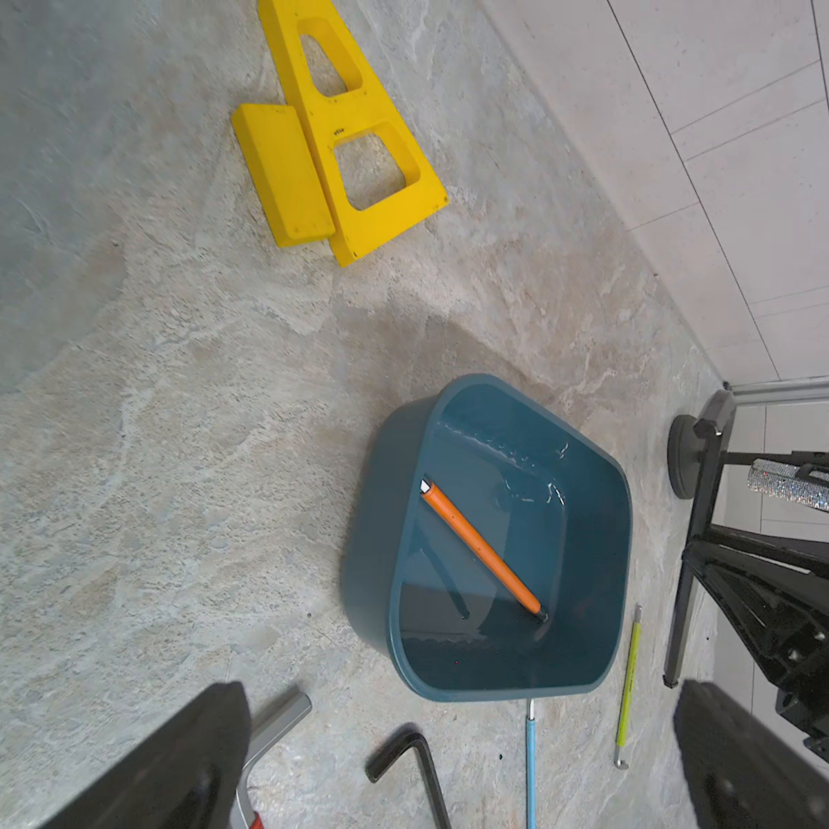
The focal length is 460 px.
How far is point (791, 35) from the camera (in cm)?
36.0
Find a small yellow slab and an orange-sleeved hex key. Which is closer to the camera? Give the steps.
Small yellow slab: pixel (269, 130), depth ≈ 22.6 cm
Orange-sleeved hex key: pixel (439, 502), depth ≈ 30.1 cm
Depths: 22.6 < 30.1
Closer: small yellow slab
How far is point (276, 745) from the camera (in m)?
0.233
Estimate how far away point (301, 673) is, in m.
0.244
